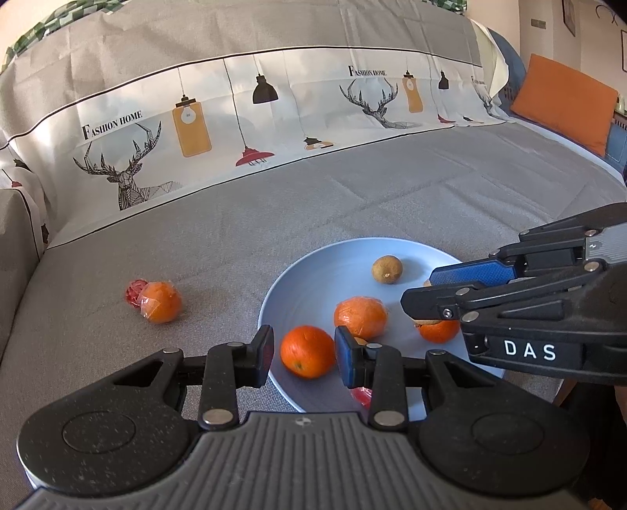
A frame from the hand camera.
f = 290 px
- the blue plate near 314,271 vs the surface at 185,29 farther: the surface at 185,29
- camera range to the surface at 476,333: 9cm
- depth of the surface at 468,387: 7cm
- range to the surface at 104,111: 41cm
